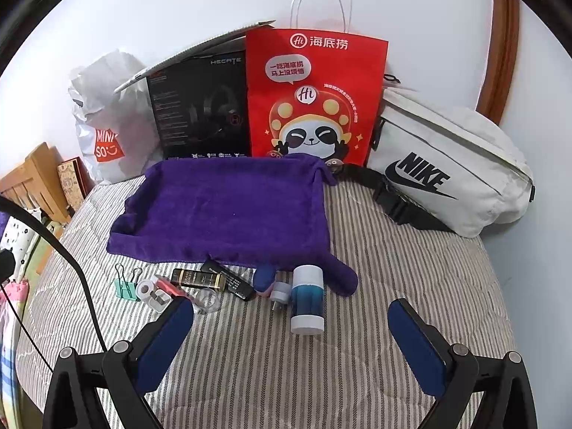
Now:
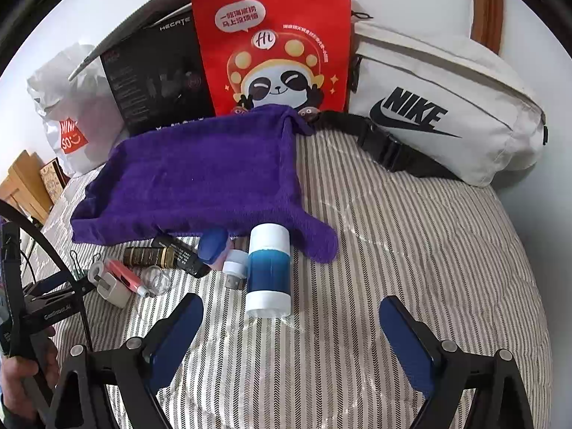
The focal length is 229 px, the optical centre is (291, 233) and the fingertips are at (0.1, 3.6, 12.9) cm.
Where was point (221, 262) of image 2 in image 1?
[269, 291]
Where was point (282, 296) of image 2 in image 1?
[319, 320]
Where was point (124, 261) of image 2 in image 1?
[172, 279]
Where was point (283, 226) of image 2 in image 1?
[319, 267]
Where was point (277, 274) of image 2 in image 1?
[316, 303]
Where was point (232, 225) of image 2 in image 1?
[275, 261]
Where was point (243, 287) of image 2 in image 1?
[285, 310]
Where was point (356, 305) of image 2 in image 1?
[368, 328]
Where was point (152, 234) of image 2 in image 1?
[200, 259]
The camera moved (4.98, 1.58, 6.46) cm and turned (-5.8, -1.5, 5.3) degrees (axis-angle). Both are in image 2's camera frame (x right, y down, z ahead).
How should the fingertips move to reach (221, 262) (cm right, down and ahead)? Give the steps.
In image 1: (269, 291)
Lens distortion: small
With the camera's turn undone = (269, 291) rotated by (5.8, 1.5, -5.3) degrees = (280, 268)
Disparity in x = 280 - 221 = 59 px
Pixels from centre = 280 - 291 = -11 px
Depth = (focal length · move right - pixels from centre · move ahead) / disparity = (229 · 4.98 - (-11) · 6.46) / 59 = (1140.42 - (-71.06)) / 59 = 1211.48 / 59 = 20.5 cm
Right of the camera ≈ -6.5 cm
Down from the camera ≈ 2.7 cm
Offset = (right, down, depth) - fingertips = (-6.5, 2.7, 20.5) - (0.1, 3.6, 12.9) = (-6.6, -0.9, 7.6) cm
Would the fingertips close on that exact spot? no
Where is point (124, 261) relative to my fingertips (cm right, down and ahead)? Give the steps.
In image 1: (172, 279)
Lens distortion: too large to triangulate
Depth ≈ 21.4 cm
Right of the camera ≈ -19.5 cm
Down from the camera ≈ 3.3 cm
Offset = (right, down, depth) - fingertips = (-19.5, 3.3, 21.4) - (0.1, 3.6, 12.9) = (-19.6, -0.3, 8.5) cm
Would the fingertips close on that exact spot? no
